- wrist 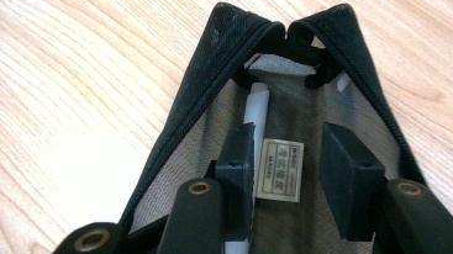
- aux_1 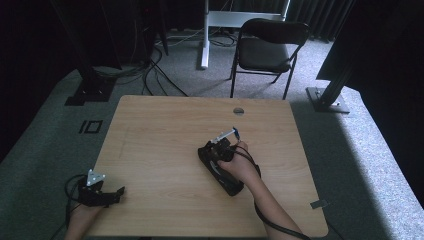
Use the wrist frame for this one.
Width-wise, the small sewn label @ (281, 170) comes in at 2.3 centimetres.
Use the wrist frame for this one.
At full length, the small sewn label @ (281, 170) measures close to 3.3 centimetres.
